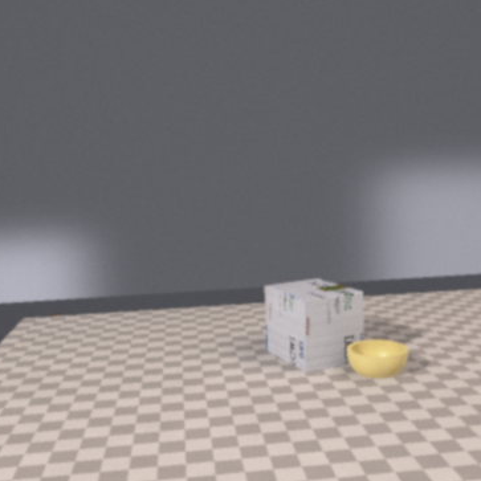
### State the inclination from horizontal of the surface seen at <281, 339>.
90 deg

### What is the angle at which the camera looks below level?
7 deg

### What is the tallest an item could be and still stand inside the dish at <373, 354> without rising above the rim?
0.9 in

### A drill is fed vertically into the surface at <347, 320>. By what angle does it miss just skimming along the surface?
0 deg

